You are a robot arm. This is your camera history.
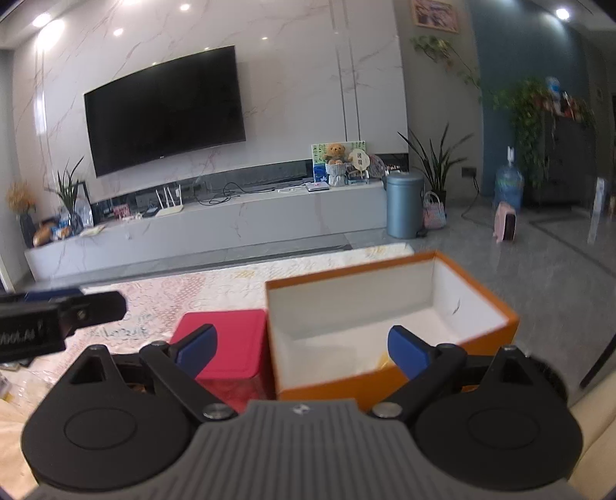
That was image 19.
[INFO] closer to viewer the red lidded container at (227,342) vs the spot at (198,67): the red lidded container at (227,342)
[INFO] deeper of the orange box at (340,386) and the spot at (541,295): the spot at (541,295)
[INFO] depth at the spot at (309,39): 1.53 meters
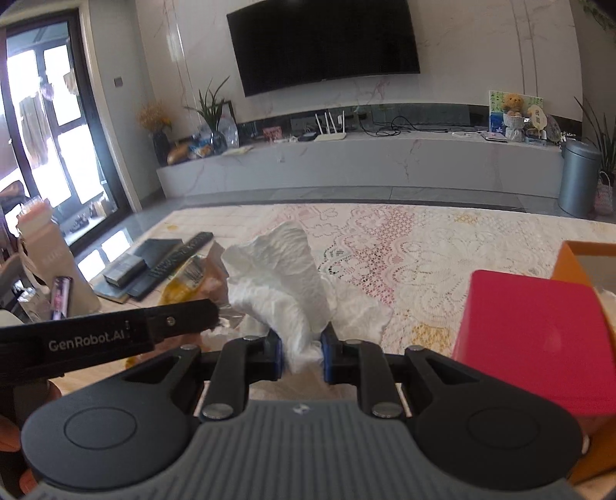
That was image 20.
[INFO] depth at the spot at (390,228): 0.48 meters
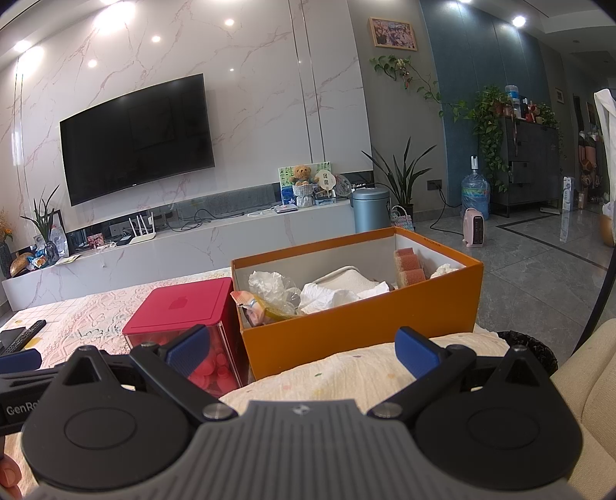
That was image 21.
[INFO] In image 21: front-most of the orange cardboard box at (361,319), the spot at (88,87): the orange cardboard box at (361,319)
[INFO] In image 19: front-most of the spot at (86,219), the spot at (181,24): the spot at (181,24)
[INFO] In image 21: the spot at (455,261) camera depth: 0.35 meters
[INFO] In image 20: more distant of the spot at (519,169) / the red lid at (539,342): the spot at (519,169)
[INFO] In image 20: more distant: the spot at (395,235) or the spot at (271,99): the spot at (271,99)
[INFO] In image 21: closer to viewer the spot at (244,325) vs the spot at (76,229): the spot at (244,325)
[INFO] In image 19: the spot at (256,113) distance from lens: 1.74 meters
